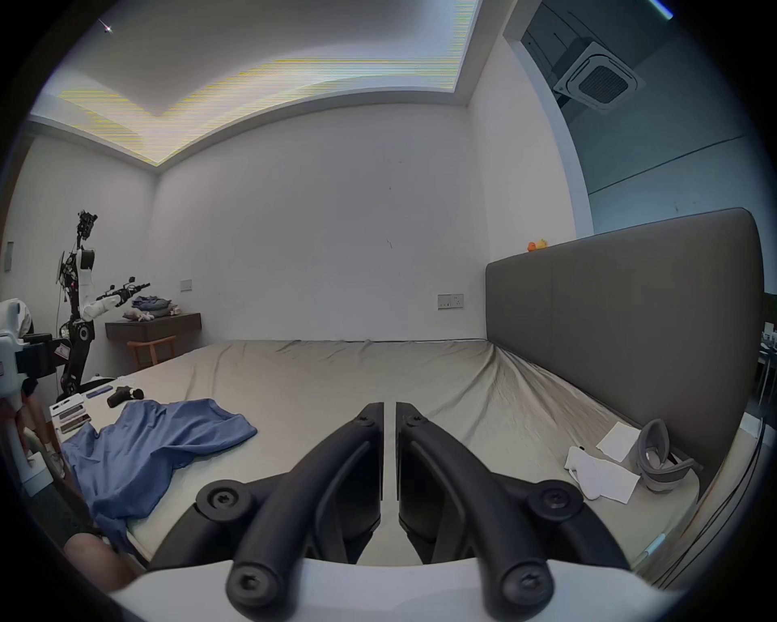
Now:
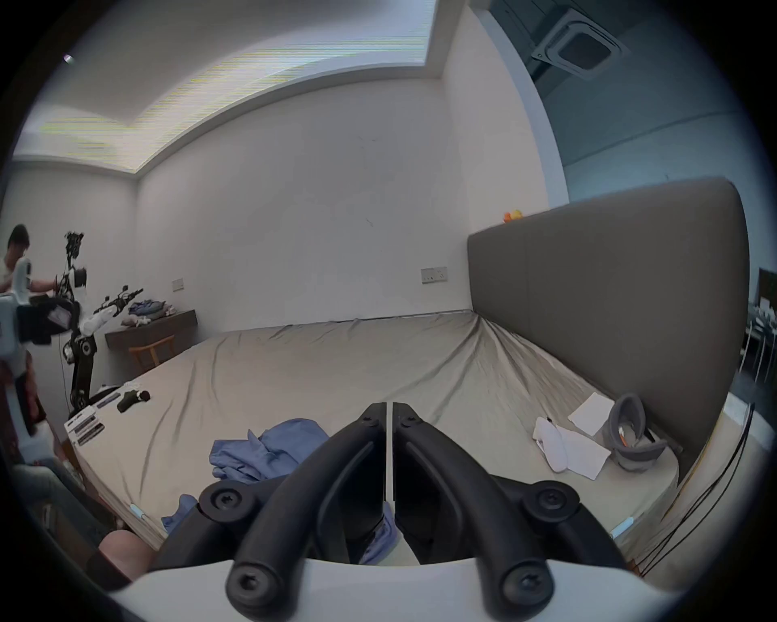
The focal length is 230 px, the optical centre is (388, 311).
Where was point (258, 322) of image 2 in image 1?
[265, 334]
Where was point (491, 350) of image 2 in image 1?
[511, 380]
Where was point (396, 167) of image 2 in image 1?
[419, 190]
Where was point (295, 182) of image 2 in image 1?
[317, 195]
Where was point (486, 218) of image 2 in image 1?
[506, 247]
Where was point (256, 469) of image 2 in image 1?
hidden
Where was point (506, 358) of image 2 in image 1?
[528, 387]
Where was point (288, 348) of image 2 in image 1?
[297, 363]
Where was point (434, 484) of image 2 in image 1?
on the gripper
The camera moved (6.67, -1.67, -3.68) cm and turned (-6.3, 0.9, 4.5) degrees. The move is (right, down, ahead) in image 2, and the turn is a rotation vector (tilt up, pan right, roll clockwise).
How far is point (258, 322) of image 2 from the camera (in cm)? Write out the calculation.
Match in image 1: (265, 334)
Lens distortion: too large to triangulate
Depth by eye ≈ 157.0 cm
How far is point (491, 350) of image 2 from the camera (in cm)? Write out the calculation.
Match in image 1: (511, 380)
Lens distortion: too large to triangulate
Depth by eye ≈ 81.2 cm
